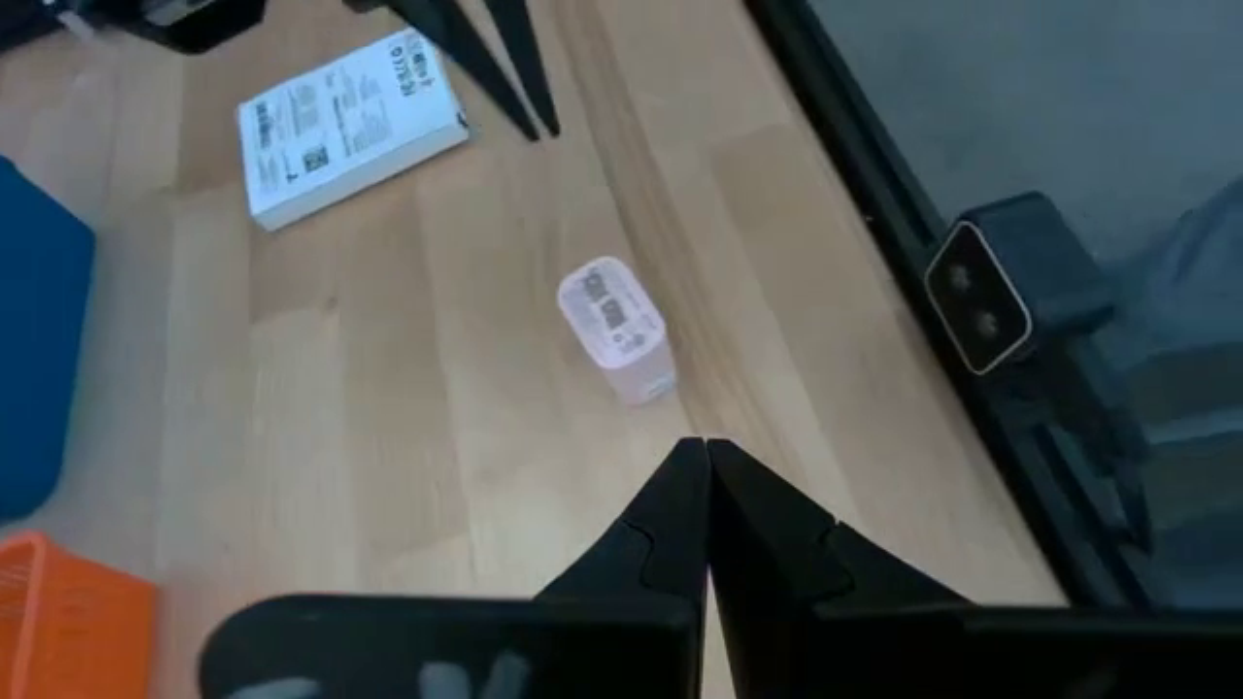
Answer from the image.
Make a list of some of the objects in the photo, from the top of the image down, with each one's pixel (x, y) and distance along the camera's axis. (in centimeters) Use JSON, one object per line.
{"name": "white box", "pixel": [313, 140], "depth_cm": 32.6}
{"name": "blue plastic bin", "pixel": [45, 251], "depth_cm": 31.6}
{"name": "orange plastic bin", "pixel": [70, 626], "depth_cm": 21.4}

